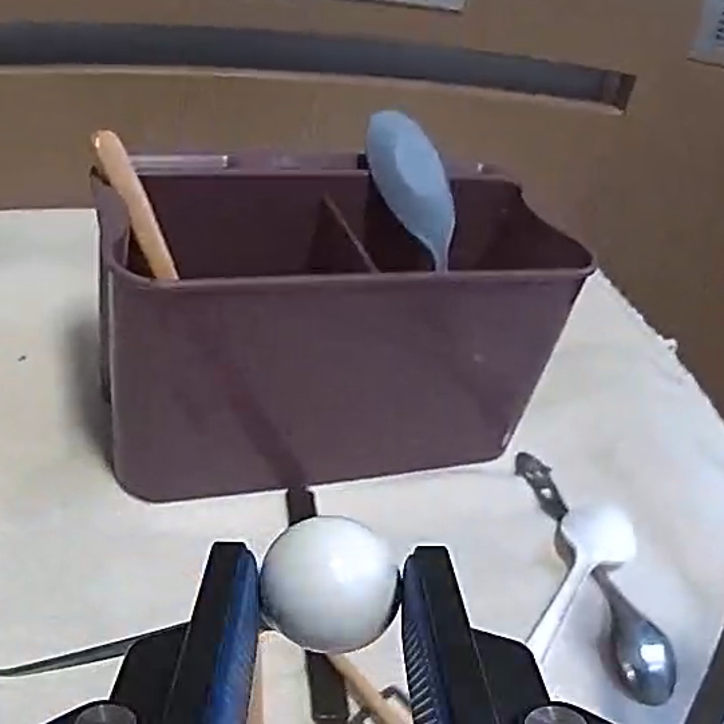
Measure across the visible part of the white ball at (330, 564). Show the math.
True span ≈ 2.1 cm
Opposite edges: (320, 653), (337, 515)
Apparent span = sqrt((337 - 320)^2 + (653 - 515)^2) = 139 px
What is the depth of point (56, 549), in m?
0.29
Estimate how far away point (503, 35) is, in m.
0.50
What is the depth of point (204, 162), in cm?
32.2
